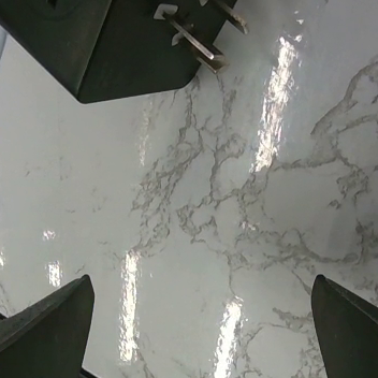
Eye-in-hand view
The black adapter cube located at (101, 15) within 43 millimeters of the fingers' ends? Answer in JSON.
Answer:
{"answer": false}
